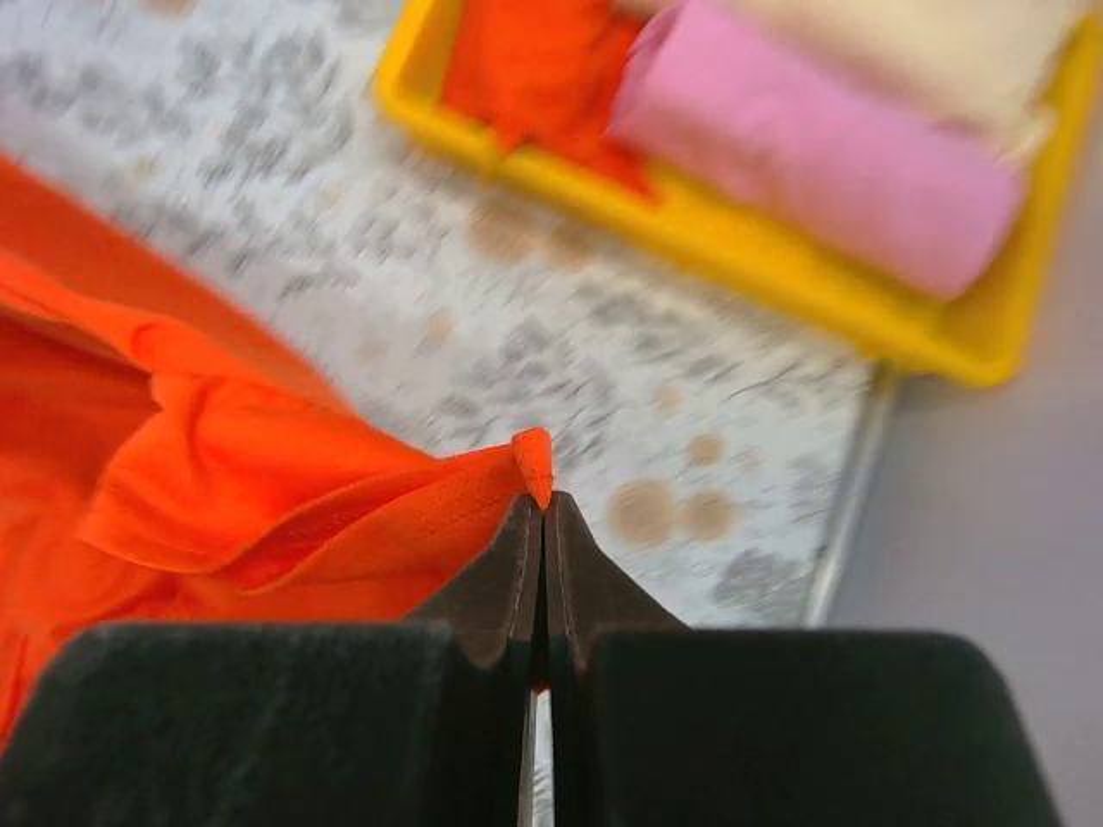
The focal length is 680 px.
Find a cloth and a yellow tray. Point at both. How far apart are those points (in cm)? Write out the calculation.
Cloth: pixel (893, 190), depth ≈ 37.1 cm
Yellow tray: pixel (967, 340), depth ≈ 40.0 cm
Offset in the image plane ≈ 9.9 cm
Depth offset = 40.0 - 37.1 = 2.9 cm
Total distance = √(offset in the image plane² + depth offset²) = √(9.9² + 2.9²) = 10.3 cm
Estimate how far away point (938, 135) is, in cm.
38.3
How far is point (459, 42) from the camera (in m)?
0.344
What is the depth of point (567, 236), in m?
0.398
